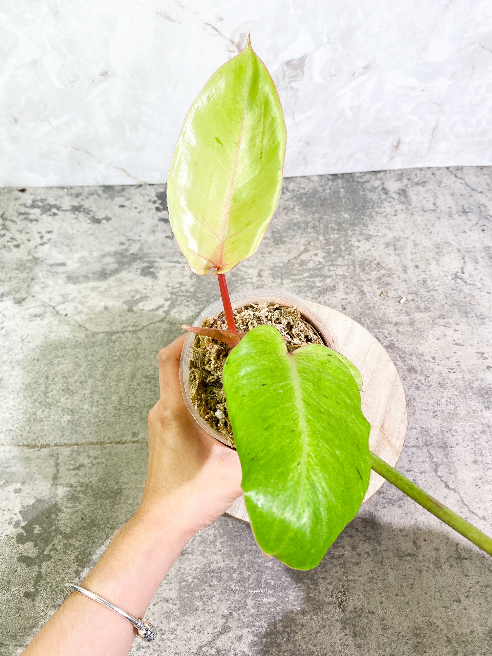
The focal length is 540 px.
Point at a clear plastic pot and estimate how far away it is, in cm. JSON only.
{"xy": [241, 304], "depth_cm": 35.5}
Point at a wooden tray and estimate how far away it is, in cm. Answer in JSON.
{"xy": [373, 395], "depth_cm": 42.2}
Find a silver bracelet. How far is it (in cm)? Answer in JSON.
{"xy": [136, 621], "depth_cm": 32.7}
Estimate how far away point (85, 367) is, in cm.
56.0
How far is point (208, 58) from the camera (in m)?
0.535
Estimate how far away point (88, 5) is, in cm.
49.0
